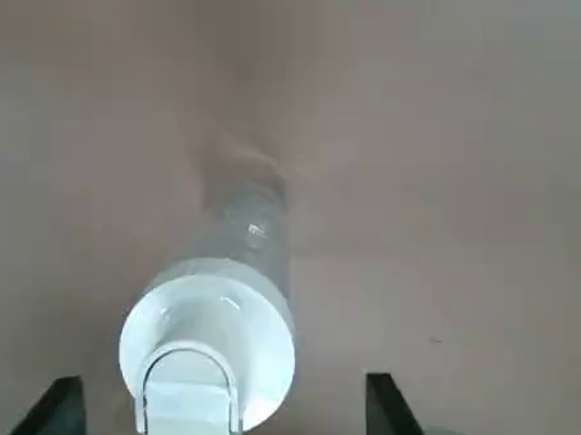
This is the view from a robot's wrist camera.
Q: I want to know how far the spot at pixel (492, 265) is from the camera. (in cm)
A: about 39.5 centimeters
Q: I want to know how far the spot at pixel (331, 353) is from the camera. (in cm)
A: about 40.7 centimeters
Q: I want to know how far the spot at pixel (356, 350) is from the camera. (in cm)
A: about 40.7 centimeters
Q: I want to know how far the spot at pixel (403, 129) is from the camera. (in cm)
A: about 37.0 centimeters
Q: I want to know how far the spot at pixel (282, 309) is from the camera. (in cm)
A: about 17.2 centimeters
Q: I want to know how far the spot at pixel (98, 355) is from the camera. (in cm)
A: about 40.1 centimeters
